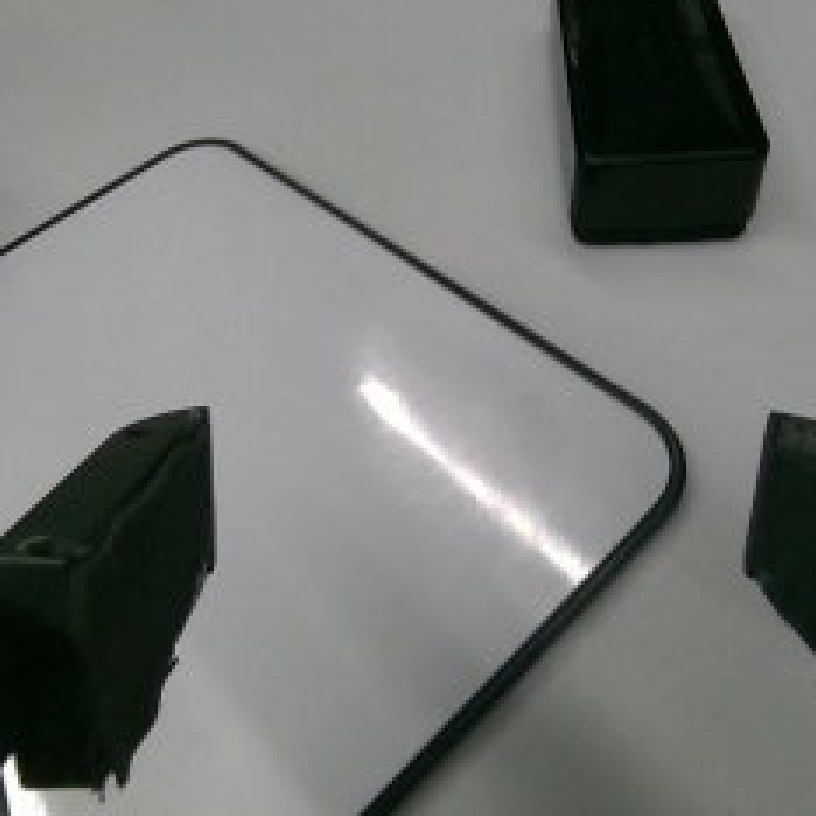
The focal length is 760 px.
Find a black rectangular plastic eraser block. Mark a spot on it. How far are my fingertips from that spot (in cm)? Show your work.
Where the fingertips would meet: at (465, 439), depth: about 11.2 cm
Black rectangular plastic eraser block: at (667, 124), depth: about 20.4 cm
Ahead = object depth - fingertip depth = 20.4 - 11.2 = 9.2 cm
Right of the fingertips: about 6.2 cm
Down from the fingertips: about -7.9 cm
Distance = sqrt(ahead^2 + right^2 + down^2) = sqrt(9.2^2 + 6.2^2 + (-7.9)^2) = 13.6 cm
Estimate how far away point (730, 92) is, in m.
0.209
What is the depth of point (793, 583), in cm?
8.9
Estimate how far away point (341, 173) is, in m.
0.252
